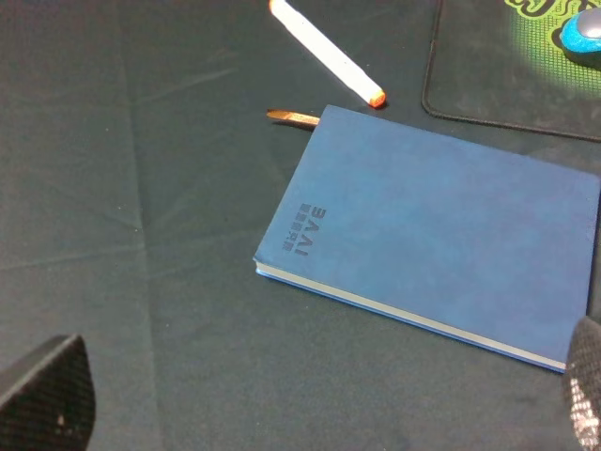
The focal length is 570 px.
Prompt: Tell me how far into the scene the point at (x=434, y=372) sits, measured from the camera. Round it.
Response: Approximately 14 inches

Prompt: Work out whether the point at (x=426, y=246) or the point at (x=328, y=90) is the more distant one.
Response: The point at (x=328, y=90)

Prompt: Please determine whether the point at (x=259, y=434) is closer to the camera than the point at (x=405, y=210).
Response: Yes

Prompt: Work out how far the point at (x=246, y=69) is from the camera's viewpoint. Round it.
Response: Approximately 19 inches

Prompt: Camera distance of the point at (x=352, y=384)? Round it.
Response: Approximately 14 inches

